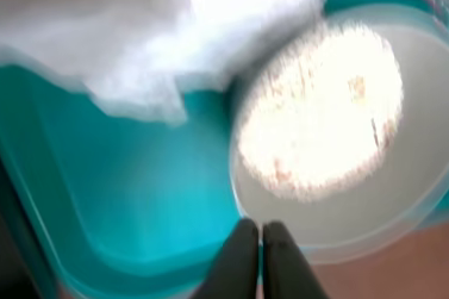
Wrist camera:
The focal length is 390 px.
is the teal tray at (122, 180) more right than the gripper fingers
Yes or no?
No.
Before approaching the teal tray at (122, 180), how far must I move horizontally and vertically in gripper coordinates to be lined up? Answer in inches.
left 2.8 and down 2.0
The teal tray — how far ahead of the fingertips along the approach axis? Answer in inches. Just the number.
3.4
